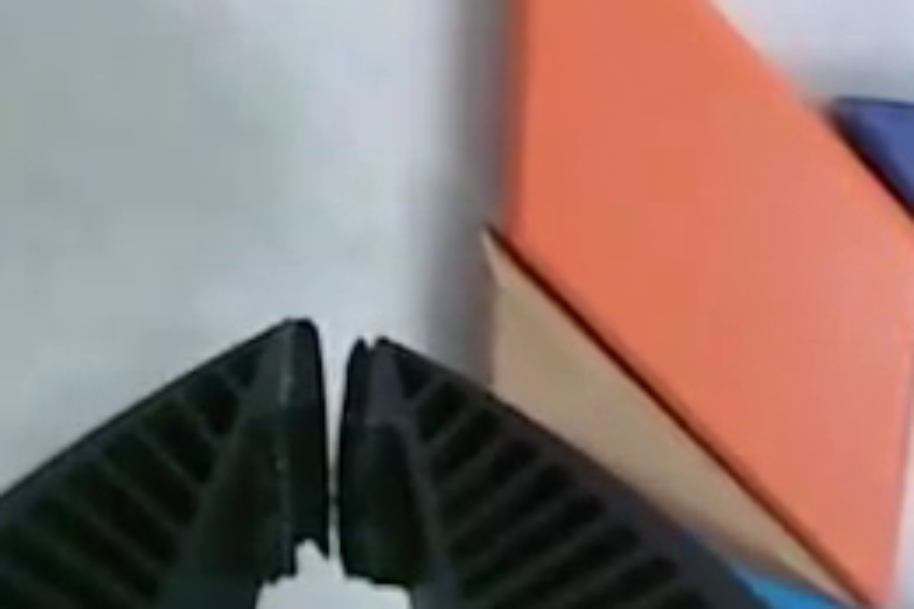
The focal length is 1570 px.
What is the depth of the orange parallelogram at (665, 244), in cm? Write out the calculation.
True size ≈ 2.6 cm
Edge pixels: (581, 323), (812, 108)
Size in pixels = √((812 − 581)² + (323 − 108)²) = 316 px
Distance = focal length × true size ÷ size in pixels = 1570 × 2.6 ÷ 316 = 12.9 cm
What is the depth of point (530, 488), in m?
0.107
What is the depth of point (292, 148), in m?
0.136
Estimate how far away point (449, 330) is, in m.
0.140
